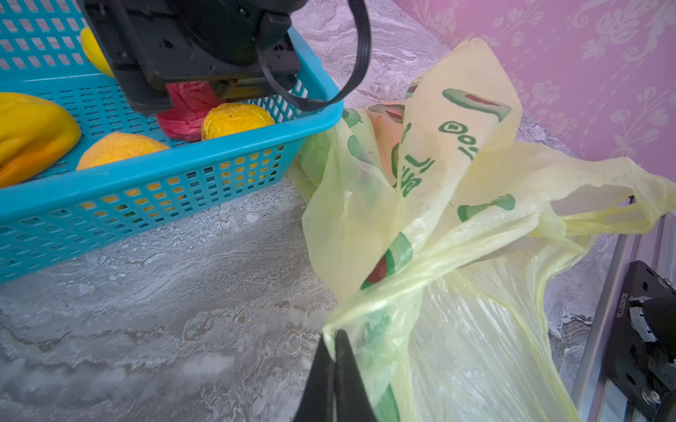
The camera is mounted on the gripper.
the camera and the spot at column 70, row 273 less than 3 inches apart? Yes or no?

no

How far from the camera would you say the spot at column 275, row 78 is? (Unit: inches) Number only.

6.9

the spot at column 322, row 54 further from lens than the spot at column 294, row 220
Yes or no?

yes

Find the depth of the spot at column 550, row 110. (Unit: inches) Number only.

20.0

